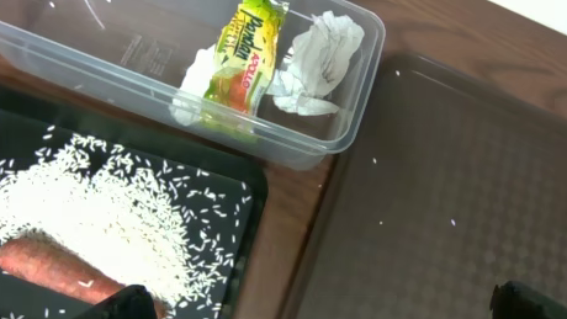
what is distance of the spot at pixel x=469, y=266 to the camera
37.2 centimetres
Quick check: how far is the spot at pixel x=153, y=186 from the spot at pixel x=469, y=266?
30.4 centimetres
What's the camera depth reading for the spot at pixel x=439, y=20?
46.0 centimetres
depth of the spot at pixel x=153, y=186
36.2 centimetres
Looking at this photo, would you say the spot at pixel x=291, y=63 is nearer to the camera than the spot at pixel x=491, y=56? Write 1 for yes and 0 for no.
1
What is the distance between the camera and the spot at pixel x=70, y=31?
39.9 centimetres
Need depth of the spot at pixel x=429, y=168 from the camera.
39.8 centimetres
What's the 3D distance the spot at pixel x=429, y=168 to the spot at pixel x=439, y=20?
18.8 centimetres
